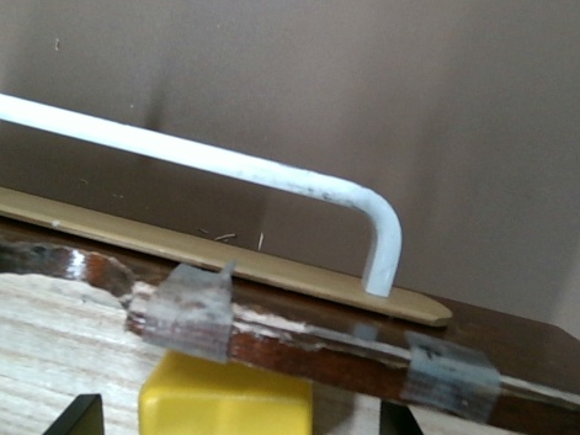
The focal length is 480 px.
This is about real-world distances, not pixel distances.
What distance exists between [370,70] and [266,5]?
0.228 ft

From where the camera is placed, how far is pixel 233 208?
29.5 centimetres

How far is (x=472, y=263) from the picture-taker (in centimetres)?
29.2

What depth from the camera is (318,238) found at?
29.5 centimetres

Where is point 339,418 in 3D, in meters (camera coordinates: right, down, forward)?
(0.019, 0.078, 0.182)

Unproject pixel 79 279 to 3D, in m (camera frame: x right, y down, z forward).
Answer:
(-0.056, 0.016, 0.123)

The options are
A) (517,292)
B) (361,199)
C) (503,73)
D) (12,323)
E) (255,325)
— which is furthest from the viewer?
(517,292)

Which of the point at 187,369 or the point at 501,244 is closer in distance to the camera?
the point at 187,369

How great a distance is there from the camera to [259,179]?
0.134 meters

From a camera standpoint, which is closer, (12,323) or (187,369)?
(187,369)

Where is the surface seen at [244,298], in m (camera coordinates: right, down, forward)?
(-0.011, 0.020, 0.119)

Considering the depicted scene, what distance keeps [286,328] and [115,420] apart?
122 millimetres

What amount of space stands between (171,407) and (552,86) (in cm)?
26.1

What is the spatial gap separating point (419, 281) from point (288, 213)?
0.091 metres

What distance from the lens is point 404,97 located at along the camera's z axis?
278 millimetres

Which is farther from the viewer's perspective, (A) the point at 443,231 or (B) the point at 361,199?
(A) the point at 443,231

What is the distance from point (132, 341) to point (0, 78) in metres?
0.208

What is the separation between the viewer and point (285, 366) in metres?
0.108

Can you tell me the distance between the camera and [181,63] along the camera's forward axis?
0.282m

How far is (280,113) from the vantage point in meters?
0.284

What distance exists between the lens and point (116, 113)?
29.0cm

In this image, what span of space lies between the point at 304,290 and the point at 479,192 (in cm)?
19.1

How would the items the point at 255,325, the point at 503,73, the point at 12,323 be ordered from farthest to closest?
the point at 503,73 → the point at 12,323 → the point at 255,325
